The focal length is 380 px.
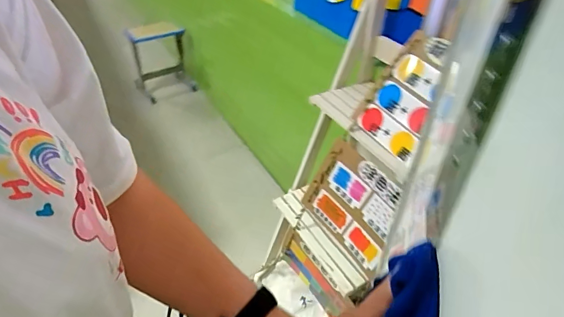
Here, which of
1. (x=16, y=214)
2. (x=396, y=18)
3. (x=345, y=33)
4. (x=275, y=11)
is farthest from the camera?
(x=275, y=11)

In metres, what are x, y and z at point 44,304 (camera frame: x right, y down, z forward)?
(-0.103, 0.063, 0.163)

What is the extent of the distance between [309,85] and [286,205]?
2.010 feet

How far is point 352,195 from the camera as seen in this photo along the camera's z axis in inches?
34.30

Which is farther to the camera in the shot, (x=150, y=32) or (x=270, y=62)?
(x=150, y=32)

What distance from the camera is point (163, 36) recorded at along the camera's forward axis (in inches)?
93.02

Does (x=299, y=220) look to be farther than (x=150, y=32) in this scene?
No

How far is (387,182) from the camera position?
0.798 metres

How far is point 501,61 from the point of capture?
249 mm

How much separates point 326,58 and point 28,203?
121.5cm

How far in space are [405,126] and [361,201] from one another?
0.663 ft

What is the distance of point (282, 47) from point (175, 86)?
4.415 feet

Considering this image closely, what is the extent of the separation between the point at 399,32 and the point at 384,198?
1.424ft

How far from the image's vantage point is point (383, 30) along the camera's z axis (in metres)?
0.980

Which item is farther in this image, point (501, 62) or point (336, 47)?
point (336, 47)

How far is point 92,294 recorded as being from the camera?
18.9 centimetres

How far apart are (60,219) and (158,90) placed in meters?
2.672

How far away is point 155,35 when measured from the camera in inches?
93.29

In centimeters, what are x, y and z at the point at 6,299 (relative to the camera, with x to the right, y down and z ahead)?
(-11.1, 5.7, 15.2)

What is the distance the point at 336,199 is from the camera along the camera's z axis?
2.967 ft

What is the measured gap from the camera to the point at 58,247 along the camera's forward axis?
0.174m

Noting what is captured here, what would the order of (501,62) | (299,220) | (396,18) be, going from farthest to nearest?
(299,220)
(396,18)
(501,62)

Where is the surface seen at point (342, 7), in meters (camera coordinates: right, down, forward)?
(0.178, -0.446, 1.111)
